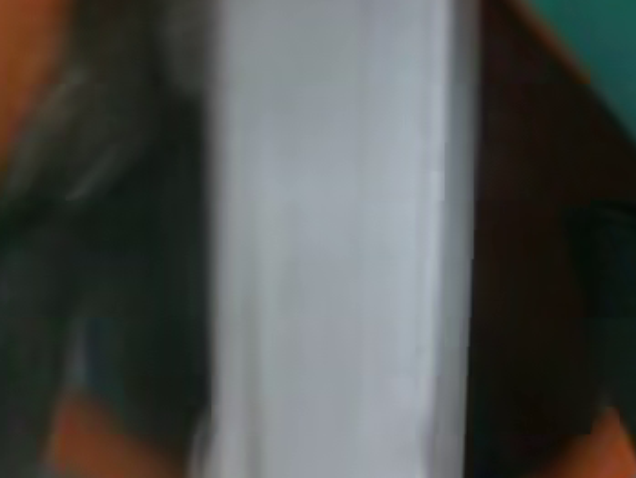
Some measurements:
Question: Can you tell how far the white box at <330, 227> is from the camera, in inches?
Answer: 3.3 inches

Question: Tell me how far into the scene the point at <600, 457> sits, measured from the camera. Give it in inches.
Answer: 3.9 inches

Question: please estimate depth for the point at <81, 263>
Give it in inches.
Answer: 3.6 inches

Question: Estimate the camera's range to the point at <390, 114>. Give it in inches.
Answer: 3.1 inches

